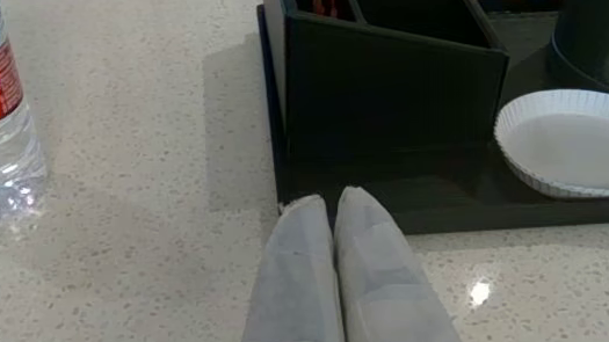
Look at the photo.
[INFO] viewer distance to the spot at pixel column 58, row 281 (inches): 14.5
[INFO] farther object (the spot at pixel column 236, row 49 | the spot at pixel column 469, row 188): spot at pixel column 236, row 49
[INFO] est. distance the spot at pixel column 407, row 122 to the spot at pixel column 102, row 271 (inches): 7.2
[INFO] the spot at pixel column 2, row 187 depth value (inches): 15.4
